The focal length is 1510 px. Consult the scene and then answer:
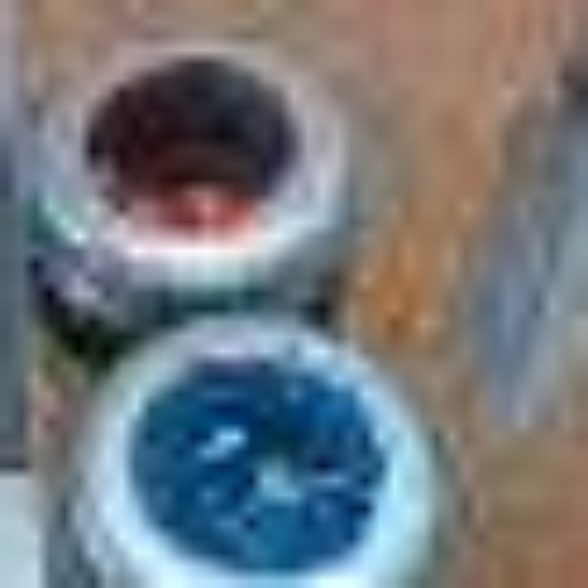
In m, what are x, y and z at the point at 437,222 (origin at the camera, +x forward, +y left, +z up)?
(0.339, -0.032, 0.016)

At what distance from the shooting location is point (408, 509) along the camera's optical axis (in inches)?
10.01

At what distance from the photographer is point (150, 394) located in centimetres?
26.0

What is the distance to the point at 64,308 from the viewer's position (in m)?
0.30

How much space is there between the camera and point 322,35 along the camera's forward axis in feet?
1.22

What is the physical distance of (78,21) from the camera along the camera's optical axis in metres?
0.37

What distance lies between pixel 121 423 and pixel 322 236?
0.200 ft

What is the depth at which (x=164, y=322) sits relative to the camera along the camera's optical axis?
290 millimetres

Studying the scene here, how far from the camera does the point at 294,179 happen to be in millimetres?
294

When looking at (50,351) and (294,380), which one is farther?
(50,351)

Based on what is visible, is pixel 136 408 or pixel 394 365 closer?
pixel 136 408

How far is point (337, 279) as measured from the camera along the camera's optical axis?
1.053 feet

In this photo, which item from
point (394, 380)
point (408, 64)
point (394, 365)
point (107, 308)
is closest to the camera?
point (394, 380)

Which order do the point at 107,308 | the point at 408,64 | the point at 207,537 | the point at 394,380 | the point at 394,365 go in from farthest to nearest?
the point at 408,64
the point at 394,365
the point at 107,308
the point at 394,380
the point at 207,537

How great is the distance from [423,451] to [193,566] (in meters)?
0.05

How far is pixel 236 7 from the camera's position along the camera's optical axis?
0.38m

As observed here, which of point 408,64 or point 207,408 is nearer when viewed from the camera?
point 207,408

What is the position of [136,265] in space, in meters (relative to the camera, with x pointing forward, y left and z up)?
(0.283, 0.030, 0.005)

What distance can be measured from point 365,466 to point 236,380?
0.03m

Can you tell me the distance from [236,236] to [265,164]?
0.02 m

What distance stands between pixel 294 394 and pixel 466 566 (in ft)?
0.19

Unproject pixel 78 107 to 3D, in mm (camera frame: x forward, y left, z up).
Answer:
(298, 43, 37)
